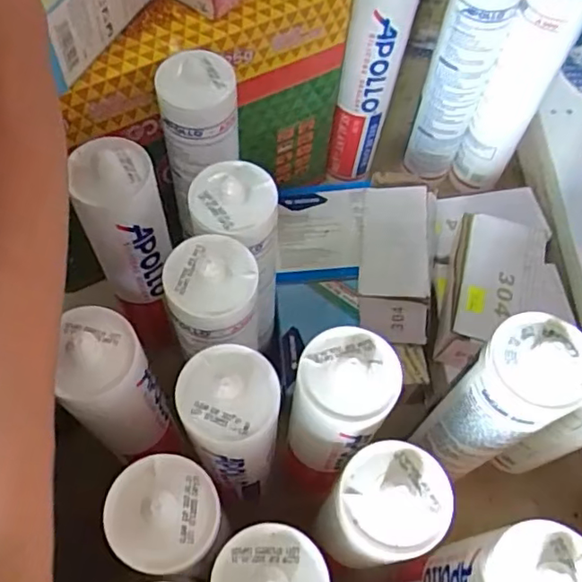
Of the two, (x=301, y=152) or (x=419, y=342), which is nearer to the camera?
(x=419, y=342)

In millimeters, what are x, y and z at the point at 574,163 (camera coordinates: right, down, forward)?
(253, -113, 543)

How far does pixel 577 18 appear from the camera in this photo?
16.71 inches

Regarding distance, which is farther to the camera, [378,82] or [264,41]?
[378,82]

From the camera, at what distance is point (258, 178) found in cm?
33.0

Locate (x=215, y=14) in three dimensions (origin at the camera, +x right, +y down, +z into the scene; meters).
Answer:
(-0.049, -0.177, 0.387)

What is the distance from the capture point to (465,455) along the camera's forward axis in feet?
1.17

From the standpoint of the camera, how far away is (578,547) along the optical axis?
0.25 meters

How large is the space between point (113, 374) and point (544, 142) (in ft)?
1.51

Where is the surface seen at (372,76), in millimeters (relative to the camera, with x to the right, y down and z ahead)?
(63, -167, 473)

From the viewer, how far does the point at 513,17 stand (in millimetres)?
441

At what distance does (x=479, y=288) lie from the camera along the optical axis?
0.43m

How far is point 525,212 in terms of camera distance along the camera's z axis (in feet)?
1.59

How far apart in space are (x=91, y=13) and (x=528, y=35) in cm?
30.7

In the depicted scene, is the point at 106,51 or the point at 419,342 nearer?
the point at 106,51

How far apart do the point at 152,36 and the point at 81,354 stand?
22.5cm

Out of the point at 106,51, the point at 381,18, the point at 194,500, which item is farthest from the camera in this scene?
the point at 381,18

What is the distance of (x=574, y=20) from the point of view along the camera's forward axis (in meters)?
0.43

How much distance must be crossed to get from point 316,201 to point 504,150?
0.579 feet

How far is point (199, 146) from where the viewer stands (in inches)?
14.89

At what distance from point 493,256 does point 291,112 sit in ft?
0.64

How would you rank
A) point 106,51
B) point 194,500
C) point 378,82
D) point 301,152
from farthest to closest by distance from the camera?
point 301,152 > point 378,82 > point 106,51 > point 194,500

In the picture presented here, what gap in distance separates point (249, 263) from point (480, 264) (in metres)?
0.21
